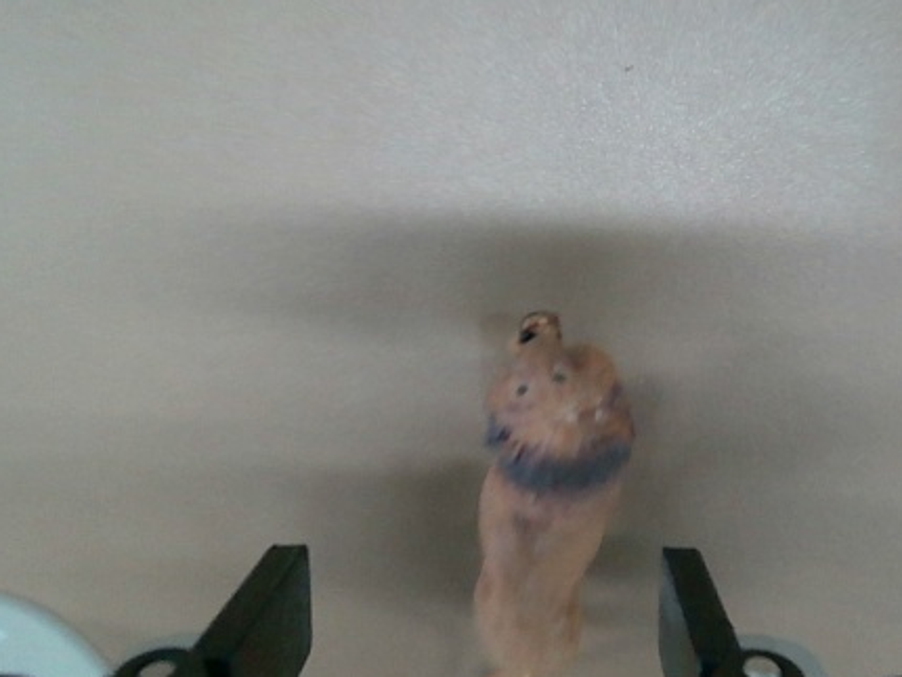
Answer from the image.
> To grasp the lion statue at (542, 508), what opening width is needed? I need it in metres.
0.029 m
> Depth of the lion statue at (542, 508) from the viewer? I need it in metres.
Close to 0.169 m.
